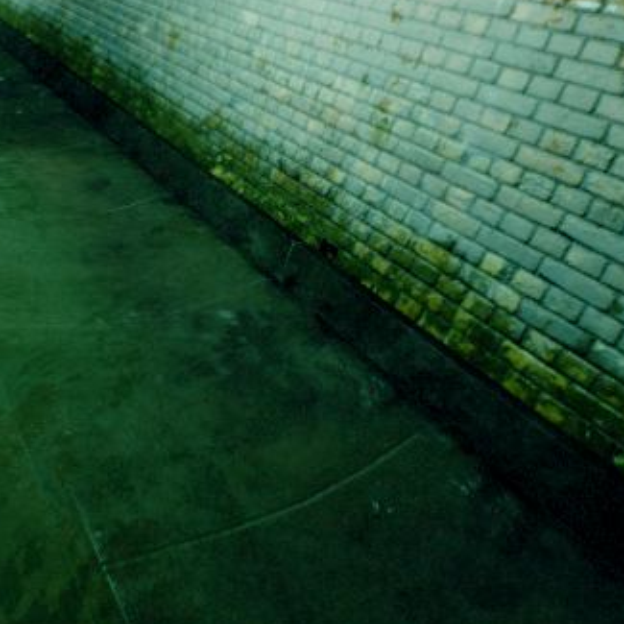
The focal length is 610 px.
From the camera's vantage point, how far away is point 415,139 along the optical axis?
9.45 ft

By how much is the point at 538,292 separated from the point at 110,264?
2240 millimetres

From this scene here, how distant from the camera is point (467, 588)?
6.72 feet

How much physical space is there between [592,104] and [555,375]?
1.04m

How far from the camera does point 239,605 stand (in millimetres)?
1838

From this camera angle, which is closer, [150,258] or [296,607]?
[296,607]

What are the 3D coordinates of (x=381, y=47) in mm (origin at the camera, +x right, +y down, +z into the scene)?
(362, -1399, 3053)

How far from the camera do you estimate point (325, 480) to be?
91.8 inches

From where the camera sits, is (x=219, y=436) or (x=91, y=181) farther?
(x=91, y=181)

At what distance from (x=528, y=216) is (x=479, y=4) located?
3.36ft

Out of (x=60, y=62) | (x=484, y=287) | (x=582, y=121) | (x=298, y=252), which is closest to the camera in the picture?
(x=582, y=121)

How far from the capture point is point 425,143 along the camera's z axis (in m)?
2.84

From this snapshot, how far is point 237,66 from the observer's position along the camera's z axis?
398 centimetres

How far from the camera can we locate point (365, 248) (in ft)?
10.2

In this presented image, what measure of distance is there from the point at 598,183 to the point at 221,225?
89.0 inches

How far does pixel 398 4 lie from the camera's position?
297 cm

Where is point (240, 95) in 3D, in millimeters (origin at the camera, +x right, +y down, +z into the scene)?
(-478, -1465, 3935)

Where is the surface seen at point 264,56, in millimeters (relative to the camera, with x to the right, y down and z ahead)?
(-313, -1665, 3773)

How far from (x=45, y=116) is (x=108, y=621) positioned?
16.0 ft

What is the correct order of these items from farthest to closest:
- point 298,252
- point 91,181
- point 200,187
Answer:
point 91,181
point 200,187
point 298,252

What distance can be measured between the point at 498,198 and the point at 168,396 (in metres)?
1.59

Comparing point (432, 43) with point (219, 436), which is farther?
point (432, 43)

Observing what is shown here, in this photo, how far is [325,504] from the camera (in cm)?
225
